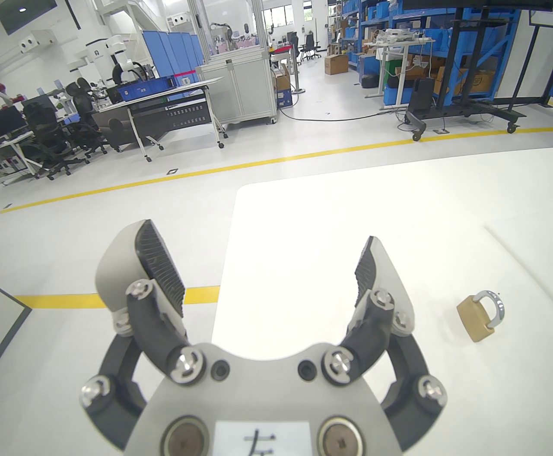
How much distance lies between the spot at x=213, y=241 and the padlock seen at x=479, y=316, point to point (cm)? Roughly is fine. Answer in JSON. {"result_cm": 134}
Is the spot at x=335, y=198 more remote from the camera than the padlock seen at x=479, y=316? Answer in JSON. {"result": true}
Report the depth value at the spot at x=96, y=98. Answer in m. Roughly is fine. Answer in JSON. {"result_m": 2.91}
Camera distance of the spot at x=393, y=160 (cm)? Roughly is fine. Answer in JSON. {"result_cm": 174}
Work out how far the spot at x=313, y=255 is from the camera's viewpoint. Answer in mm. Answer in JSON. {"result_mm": 347}
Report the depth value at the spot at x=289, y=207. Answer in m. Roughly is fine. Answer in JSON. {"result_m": 0.44}
